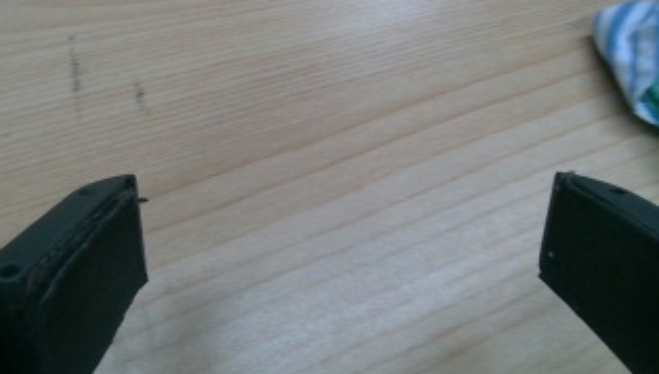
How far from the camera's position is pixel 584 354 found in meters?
0.124

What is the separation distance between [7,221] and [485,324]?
13.8 centimetres

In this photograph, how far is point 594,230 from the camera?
0.085 m

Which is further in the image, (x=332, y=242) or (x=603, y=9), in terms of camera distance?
(x=603, y=9)

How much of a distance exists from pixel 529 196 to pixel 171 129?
0.379 ft

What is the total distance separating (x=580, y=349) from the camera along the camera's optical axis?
0.408ft

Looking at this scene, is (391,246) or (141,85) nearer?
(391,246)

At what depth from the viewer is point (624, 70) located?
0.164 meters

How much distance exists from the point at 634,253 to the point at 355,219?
72 millimetres

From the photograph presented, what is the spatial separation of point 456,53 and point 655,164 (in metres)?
0.074

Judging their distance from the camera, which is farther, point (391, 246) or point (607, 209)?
point (391, 246)

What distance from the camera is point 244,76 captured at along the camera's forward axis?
15.9 centimetres

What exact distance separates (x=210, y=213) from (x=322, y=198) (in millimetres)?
34

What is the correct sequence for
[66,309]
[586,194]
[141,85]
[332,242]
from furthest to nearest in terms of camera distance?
[141,85] > [332,242] > [586,194] > [66,309]

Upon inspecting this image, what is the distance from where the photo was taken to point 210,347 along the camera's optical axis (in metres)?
0.116

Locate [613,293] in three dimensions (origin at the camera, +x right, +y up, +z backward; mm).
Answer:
(47, -18, -81)

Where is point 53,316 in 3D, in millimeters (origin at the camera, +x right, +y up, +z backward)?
(-38, -18, -60)

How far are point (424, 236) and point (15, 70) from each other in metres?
0.152

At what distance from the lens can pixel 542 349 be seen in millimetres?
124

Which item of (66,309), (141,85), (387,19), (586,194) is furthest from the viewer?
(387,19)

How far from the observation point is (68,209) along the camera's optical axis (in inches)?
2.81

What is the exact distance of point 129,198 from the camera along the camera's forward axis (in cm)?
8.1

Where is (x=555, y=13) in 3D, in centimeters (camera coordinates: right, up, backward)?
(9.0, 7.0, -18.6)
